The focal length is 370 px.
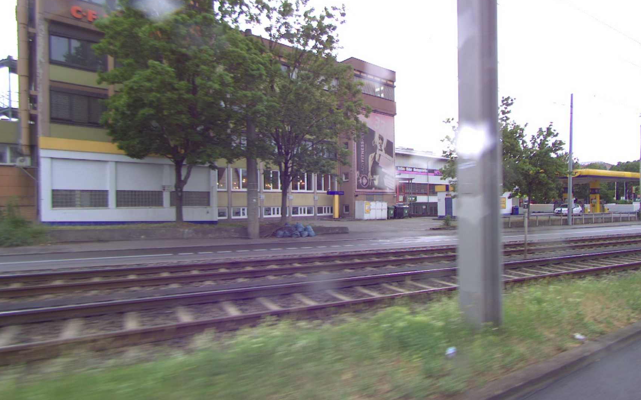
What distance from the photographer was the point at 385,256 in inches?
447

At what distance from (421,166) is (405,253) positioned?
52.3 m

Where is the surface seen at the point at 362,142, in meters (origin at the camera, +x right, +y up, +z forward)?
(4.41, 5.80, 38.92)

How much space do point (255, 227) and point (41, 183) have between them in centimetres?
1182

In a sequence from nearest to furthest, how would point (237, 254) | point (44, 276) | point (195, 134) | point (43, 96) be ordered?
point (44, 276), point (237, 254), point (195, 134), point (43, 96)

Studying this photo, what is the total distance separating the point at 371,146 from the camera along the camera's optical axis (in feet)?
131

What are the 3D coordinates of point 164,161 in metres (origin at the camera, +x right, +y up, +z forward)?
(-10.14, 2.37, 23.94)

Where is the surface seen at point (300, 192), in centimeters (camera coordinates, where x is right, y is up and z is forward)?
(-196, 67, 3638)

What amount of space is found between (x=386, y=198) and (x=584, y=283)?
3580 centimetres

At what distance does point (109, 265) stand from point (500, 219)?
8806 millimetres

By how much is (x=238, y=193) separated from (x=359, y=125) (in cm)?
1479

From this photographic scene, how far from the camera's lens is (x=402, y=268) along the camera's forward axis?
27.9 feet

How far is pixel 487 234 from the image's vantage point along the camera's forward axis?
4.17 m

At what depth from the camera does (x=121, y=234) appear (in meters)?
17.2

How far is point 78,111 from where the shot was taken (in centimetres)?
2109

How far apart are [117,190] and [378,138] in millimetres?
26897

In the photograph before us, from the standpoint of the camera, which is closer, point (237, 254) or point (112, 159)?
point (237, 254)

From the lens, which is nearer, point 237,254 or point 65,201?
point 237,254

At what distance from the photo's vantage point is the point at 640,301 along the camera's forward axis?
200 inches

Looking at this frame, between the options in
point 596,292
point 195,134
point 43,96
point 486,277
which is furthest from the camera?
point 43,96

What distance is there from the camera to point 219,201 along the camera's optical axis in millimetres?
30973

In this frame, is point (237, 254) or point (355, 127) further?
point (355, 127)

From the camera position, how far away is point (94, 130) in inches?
850
